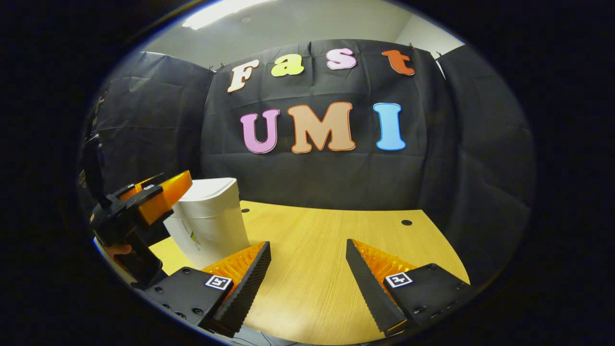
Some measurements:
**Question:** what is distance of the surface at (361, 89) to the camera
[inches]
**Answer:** 26.0

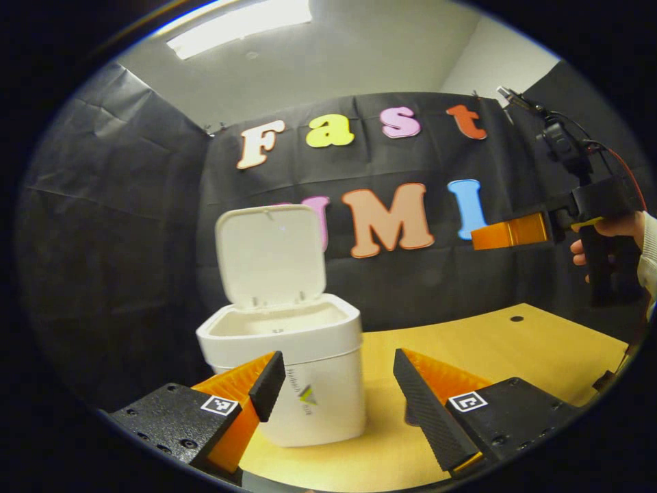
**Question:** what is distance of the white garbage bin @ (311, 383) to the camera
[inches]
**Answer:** 7.7

